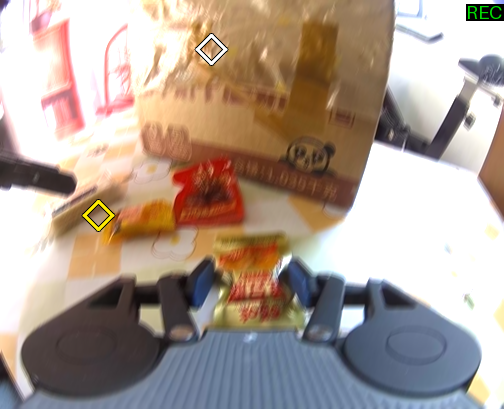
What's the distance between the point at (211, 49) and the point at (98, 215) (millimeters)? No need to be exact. ~201 mm
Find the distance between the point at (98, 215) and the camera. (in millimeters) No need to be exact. ~212 mm
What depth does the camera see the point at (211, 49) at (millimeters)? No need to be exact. ~180 mm
